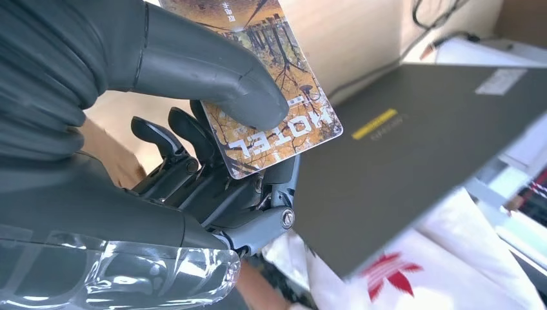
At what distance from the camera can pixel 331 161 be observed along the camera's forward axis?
1.079ft

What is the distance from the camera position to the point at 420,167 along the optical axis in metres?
0.263

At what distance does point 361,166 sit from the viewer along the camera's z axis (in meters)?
0.300

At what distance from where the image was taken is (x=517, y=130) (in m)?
0.249

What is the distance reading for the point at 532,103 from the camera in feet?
0.876
